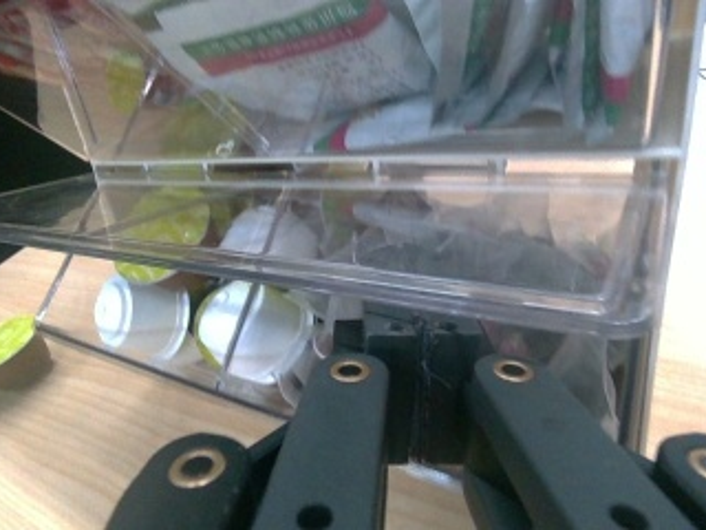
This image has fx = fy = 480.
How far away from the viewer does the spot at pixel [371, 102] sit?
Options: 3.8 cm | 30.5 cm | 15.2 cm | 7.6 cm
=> 15.2 cm
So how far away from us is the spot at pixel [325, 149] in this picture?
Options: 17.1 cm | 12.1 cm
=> 17.1 cm
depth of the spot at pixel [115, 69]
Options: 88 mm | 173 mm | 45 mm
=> 173 mm
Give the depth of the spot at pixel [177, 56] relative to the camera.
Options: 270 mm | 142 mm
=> 142 mm
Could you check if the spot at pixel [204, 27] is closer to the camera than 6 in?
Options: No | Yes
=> Yes
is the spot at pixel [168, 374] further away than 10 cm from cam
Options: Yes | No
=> Yes
